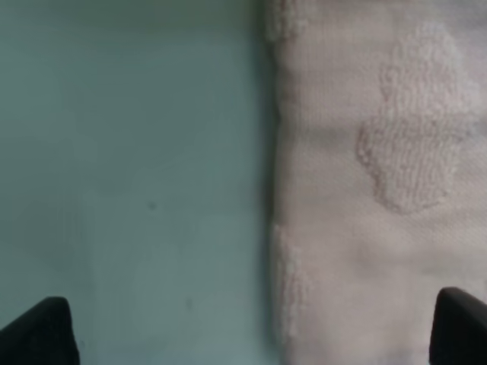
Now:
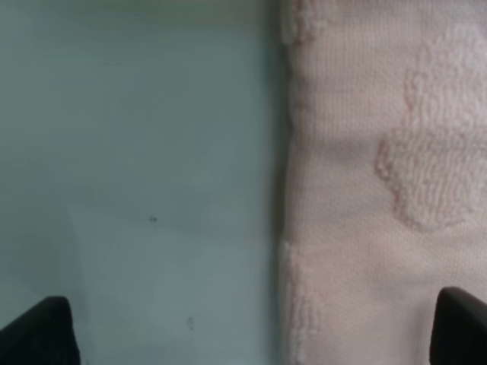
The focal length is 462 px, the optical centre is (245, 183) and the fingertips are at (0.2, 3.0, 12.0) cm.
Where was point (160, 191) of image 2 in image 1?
[160, 179]
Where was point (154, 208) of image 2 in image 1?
[154, 196]
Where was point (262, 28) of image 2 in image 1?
[249, 27]
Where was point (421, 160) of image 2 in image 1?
[398, 146]
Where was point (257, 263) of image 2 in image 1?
[249, 246]
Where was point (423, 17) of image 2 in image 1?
[394, 17]
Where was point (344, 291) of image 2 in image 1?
[330, 269]
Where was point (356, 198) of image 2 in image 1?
[340, 182]
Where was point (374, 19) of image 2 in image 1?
[350, 18]
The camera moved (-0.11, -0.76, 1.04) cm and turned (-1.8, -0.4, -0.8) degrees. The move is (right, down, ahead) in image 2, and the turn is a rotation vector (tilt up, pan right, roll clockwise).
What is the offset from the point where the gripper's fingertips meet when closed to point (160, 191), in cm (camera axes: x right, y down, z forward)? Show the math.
In image 1: (160, 179)
Lens distortion: small
Without the rotation = (160, 179) rotated by (1.8, 0.4, 0.8) degrees = (163, 163)
Shift in y = 163 - 191 = -28 px
Pixels from centre = 163 - 183 = -20 px
Depth = (focal length · move down - pixels from centre · move ahead) / shift = (462 · (-0.76) - (-20) · 1.04) / (-28) = (-351.12 - (-20.8)) / (-28) = -330.32 / (-28) = 11.8 cm
Right of the camera = (x - centre x) · depth / focal length = (160 - 245) · 11.8 / 462 = -2.2 cm
Down from the camera = (y - centre y) · depth / focal length = (191 - 183) · 11.8 / 462 = 0.2 cm
From the fingertips = (right, down, depth) - fingertips = (-2.2, 0.2, 11.8) - (0.2, 3.0, 12.0) = (-2.4, -2.8, -0.2) cm
Between the fingers? no
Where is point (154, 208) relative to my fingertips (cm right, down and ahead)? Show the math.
In image 1: (154, 196)
Lens distortion: small
Without the rotation = (154, 196) rotated by (1.8, 0.4, 0.8) degrees = (157, 180)
Shift in y = 180 - 208 = -28 px
Pixels from centre = 180 - 183 = -3 px
Depth = (focal length · move down - pixels from centre · move ahead) / shift = (462 · (-0.76) - (-3) · 1.04) / (-28) = (-351.12 - (-3.12)) / (-28) = -348 / (-28) = 12.4 cm
Right of the camera = (x - centre x) · depth / focal length = (154 - 245) · 12.4 / 462 = -2.4 cm
Down from the camera = (y - centre y) · depth / focal length = (208 - 183) · 12.4 / 462 = 0.7 cm
From the fingertips = (right, down, depth) - fingertips = (-2.4, 0.7, 12.4) - (0.2, 3.0, 12.0) = (-2.6, -2.3, 0.4) cm
Between the fingers? no
